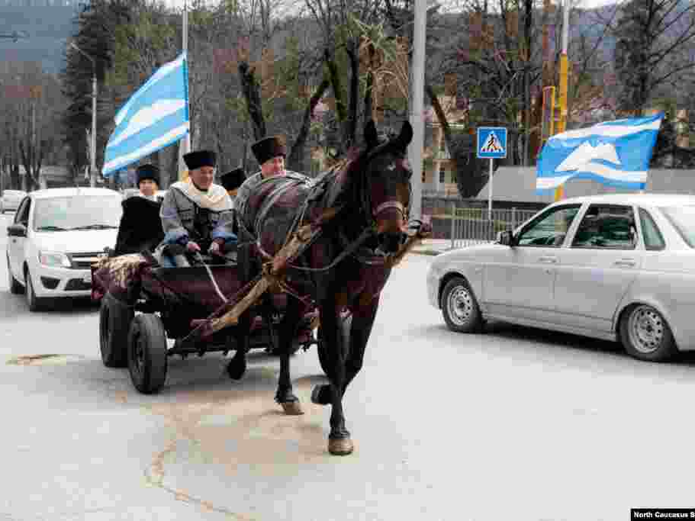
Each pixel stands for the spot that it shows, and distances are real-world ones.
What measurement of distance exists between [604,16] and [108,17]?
44364 millimetres

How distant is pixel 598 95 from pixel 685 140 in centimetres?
1248

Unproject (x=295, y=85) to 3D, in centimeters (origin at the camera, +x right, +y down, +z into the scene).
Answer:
(-250, -841, 4482)

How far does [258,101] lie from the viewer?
128 feet

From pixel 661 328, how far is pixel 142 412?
5.11 meters

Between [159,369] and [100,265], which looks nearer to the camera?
[159,369]

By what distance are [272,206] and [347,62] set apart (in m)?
35.3

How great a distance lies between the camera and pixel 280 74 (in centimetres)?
4354

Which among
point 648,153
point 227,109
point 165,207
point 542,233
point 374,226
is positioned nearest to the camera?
point 374,226

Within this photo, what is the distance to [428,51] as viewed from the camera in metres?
45.1

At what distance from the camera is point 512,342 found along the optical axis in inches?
423

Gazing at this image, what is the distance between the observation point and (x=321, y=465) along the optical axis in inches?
234

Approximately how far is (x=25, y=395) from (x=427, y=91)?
40716mm

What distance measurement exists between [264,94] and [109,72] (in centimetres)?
2171

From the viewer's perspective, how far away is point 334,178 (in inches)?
249

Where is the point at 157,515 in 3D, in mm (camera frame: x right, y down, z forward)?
(-1027, 1377, 5045)

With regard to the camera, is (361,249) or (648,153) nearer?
(361,249)

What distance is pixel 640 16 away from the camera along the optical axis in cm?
4831

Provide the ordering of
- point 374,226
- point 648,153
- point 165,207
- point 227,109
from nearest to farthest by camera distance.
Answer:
1. point 374,226
2. point 165,207
3. point 648,153
4. point 227,109

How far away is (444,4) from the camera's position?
42.5 metres

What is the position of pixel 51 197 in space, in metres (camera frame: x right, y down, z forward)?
(-4.69, -0.99, 14.80)

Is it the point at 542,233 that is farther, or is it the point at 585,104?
the point at 585,104

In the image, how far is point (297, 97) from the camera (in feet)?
153
